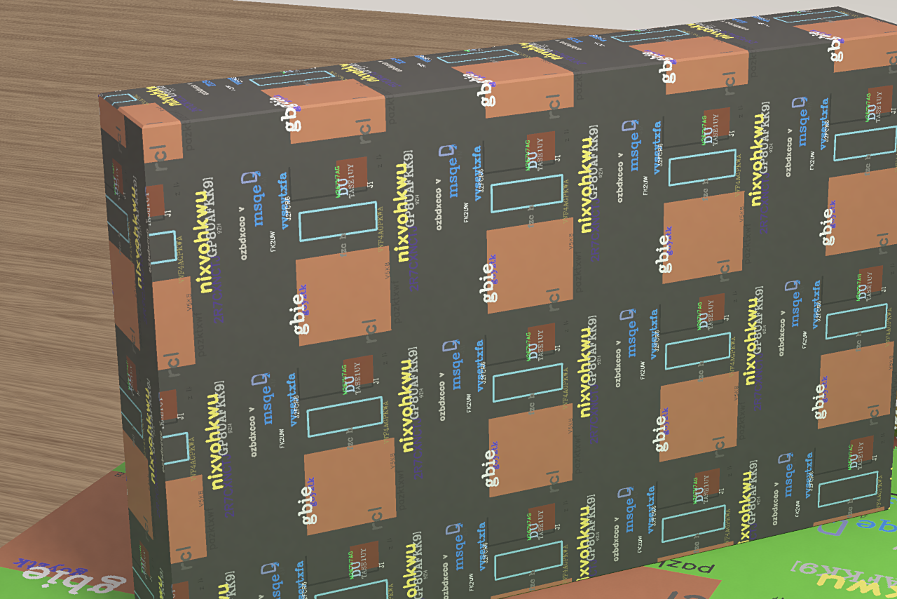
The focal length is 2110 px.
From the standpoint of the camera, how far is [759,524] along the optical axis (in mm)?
839

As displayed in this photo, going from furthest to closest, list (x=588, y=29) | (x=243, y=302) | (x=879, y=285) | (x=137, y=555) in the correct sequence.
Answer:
(x=588, y=29) → (x=879, y=285) → (x=137, y=555) → (x=243, y=302)

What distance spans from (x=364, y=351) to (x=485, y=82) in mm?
103

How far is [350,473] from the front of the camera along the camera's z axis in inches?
29.64

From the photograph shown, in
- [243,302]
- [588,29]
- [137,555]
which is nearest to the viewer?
[243,302]

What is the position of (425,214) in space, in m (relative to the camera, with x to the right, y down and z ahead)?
(-0.008, -0.030, 0.735)

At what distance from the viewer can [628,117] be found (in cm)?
75.8

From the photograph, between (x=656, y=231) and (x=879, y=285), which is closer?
(x=656, y=231)

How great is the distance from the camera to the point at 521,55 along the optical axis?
0.77 m

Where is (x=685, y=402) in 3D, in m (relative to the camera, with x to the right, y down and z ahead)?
(0.090, 0.039, 0.806)

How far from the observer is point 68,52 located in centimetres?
554.3

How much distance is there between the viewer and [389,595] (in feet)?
2.54

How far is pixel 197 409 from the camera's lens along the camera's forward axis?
0.72m

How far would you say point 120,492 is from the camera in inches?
35.25

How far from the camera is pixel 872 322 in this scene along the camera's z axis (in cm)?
83.3

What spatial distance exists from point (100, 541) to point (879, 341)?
32.1 centimetres

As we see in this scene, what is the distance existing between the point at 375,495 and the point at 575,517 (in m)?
0.09

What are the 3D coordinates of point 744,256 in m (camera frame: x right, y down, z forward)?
(0.112, -0.016, 0.797)

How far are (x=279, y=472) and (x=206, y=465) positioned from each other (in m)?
0.03

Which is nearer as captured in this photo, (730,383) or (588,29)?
(730,383)

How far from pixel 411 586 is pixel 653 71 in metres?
0.21

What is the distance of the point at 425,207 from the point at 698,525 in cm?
18.5
